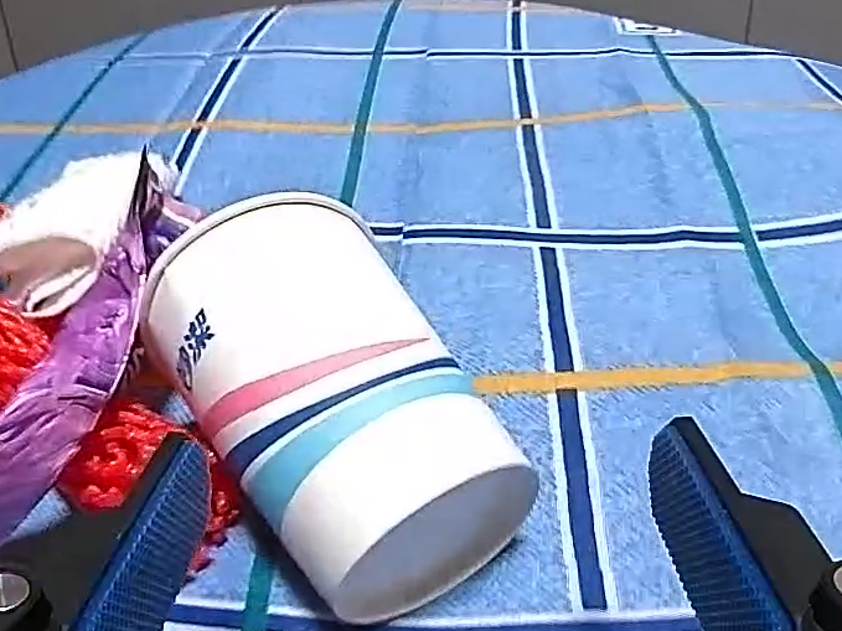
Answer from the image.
The paper cup @ [283, 325] is roughly 53 millimetres across.
The estimated length of the paper cup @ [283, 325] is 103 millimetres.
